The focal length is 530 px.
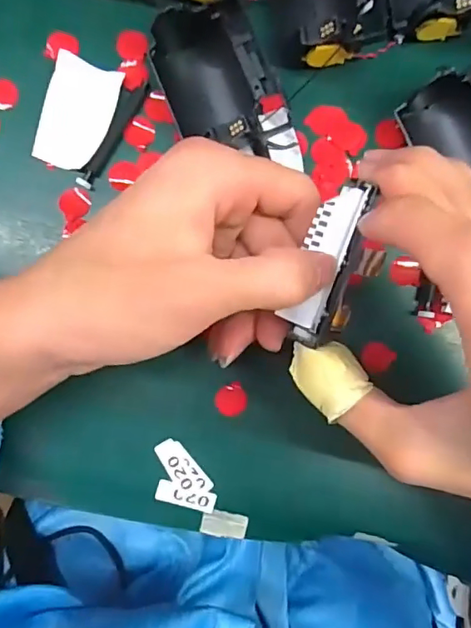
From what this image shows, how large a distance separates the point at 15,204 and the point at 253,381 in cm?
15.4

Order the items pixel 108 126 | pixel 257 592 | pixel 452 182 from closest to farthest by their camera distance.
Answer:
pixel 452 182, pixel 108 126, pixel 257 592

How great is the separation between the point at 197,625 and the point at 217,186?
0.24 meters

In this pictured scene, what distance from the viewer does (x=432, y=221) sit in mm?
149

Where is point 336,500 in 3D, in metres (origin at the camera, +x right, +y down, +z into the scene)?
(0.053, 0.097, 0.278)

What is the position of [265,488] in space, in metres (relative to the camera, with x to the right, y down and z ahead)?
(0.016, 0.091, 0.278)

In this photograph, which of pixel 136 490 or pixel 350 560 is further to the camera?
pixel 350 560

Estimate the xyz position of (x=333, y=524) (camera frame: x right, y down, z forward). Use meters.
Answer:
(0.051, 0.110, 0.279)

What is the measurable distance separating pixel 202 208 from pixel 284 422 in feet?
0.45

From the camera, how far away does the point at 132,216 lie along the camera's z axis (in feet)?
0.59

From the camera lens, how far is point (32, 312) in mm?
185

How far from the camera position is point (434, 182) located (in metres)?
0.18

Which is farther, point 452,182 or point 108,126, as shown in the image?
point 108,126

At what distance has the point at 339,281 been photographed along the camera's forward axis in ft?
0.66

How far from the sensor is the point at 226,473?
0.909 ft

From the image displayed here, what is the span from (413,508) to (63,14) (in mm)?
315

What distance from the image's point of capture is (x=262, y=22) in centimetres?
27.6

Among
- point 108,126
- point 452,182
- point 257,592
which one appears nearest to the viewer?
point 452,182

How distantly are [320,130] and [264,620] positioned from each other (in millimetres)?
343

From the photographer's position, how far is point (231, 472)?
27.7 cm

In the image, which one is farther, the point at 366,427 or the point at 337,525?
the point at 337,525

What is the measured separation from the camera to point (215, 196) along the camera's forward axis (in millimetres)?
183

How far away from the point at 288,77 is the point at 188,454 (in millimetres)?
205
